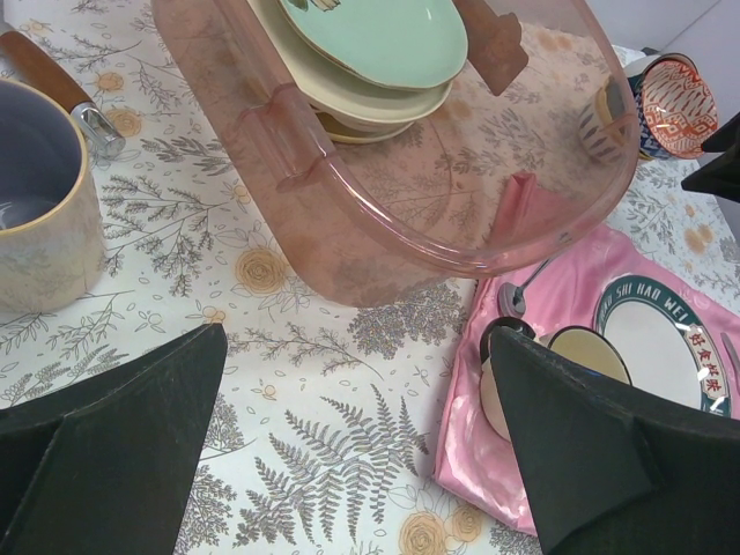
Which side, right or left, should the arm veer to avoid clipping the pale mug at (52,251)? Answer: Right
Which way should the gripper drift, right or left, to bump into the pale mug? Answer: Left
